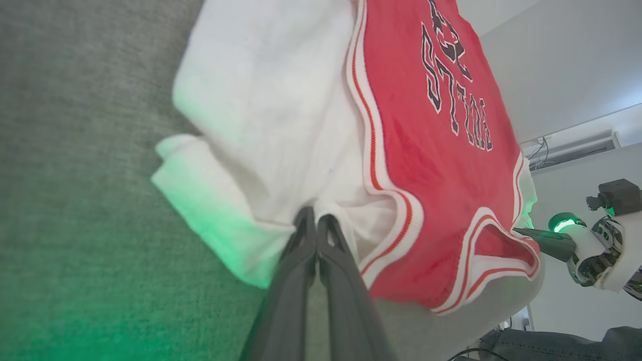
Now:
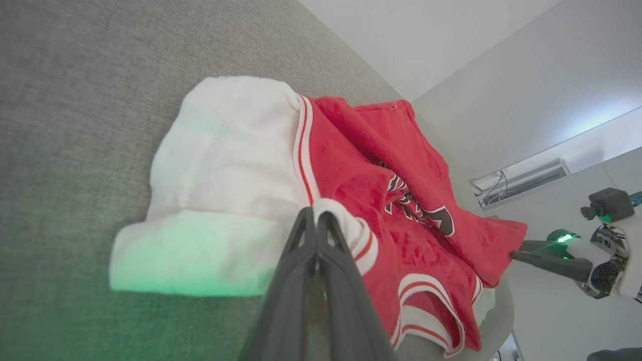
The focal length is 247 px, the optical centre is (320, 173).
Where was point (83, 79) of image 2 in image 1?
out of view
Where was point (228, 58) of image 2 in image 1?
out of view
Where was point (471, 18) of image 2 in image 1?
out of view
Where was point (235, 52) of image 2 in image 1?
out of view
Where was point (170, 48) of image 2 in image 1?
out of view
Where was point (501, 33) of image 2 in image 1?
out of view
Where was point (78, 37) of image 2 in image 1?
out of view
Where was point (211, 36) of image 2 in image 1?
out of view
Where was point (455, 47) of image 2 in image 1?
out of view
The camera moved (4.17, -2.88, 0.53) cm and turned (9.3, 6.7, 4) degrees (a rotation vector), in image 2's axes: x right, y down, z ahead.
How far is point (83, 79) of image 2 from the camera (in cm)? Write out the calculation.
In image 1: out of view, so can't triangulate
Depth by eye ~ 9.9 cm
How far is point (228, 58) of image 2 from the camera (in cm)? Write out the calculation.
In image 1: out of view, so can't triangulate
Depth by eye ~ 15.9 cm
